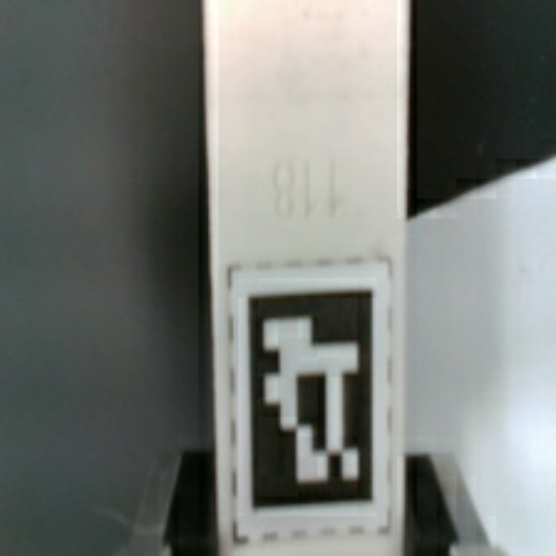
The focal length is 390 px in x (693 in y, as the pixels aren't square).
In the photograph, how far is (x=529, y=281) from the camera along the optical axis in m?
0.09

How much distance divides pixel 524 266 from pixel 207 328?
8.1 cm

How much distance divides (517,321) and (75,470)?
0.420ft

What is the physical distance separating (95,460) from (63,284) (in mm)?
32

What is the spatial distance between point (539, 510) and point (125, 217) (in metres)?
0.12

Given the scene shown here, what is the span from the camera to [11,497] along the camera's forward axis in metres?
0.13

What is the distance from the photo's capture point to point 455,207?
9.4cm

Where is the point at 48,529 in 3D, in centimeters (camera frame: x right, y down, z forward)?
(-7.6, 4.7, 12.8)

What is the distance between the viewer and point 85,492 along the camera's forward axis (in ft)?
0.41

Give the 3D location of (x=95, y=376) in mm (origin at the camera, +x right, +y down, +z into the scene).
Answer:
(-55, 17, 117)

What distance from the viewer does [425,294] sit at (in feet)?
0.32

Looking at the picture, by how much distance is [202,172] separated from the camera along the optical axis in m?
0.10

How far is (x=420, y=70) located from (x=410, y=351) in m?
0.04

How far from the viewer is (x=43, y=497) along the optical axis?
12.6cm

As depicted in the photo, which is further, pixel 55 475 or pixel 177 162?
pixel 55 475

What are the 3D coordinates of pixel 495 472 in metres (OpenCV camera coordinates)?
(0.056, 0.029, 0.103)

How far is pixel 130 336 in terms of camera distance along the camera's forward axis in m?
0.11

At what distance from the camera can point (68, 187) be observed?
0.11 meters

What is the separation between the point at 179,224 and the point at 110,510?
0.193ft

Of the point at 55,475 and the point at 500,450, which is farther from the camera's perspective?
the point at 55,475

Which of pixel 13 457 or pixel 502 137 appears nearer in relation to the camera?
pixel 502 137
